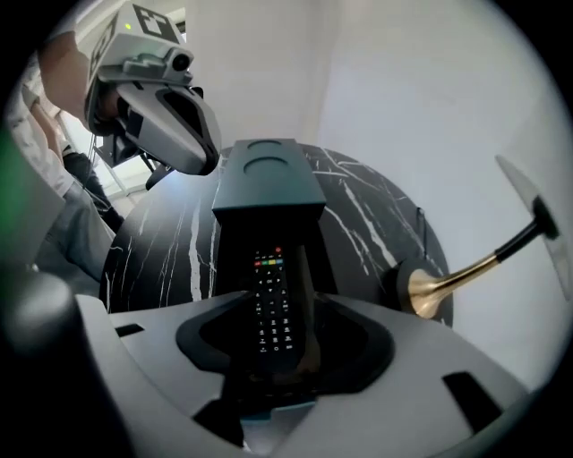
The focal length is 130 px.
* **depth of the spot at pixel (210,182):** 11.7 inches
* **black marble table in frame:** yes
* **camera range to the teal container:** 7.9 inches
